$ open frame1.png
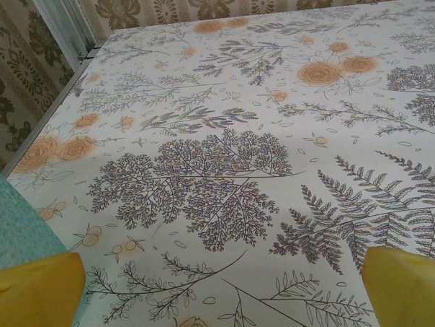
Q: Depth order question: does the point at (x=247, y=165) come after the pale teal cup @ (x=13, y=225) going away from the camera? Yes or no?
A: yes
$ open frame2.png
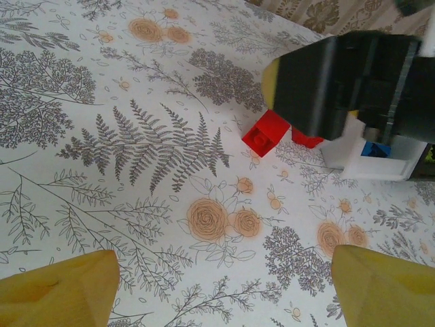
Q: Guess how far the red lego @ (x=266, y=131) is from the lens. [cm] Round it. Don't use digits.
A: twenty-eight centimetres
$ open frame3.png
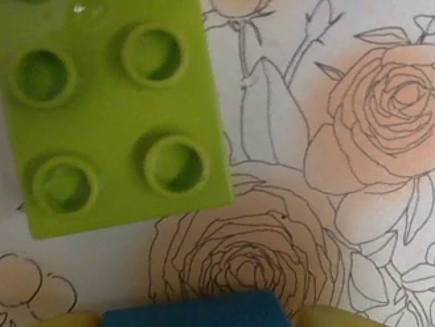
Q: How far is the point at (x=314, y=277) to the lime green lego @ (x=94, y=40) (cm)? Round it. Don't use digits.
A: six centimetres
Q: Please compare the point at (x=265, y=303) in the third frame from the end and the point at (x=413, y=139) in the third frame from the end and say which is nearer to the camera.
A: the point at (x=265, y=303) in the third frame from the end
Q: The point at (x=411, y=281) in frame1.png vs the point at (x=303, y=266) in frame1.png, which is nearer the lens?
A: the point at (x=411, y=281) in frame1.png
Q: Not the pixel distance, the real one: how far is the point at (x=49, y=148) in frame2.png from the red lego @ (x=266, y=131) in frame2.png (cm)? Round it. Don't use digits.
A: twenty centimetres
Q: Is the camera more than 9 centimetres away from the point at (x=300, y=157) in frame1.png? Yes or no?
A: yes
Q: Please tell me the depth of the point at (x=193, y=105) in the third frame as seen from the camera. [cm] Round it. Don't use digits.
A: eight centimetres
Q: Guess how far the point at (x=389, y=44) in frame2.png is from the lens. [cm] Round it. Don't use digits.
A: fifteen centimetres
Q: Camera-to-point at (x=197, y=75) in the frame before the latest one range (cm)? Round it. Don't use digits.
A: thirty-two centimetres
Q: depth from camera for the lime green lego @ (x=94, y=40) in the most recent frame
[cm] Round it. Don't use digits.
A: seven centimetres
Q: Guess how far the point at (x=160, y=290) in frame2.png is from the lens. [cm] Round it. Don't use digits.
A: twenty centimetres
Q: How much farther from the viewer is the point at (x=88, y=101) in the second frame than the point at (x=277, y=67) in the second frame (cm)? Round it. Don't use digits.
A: seven centimetres
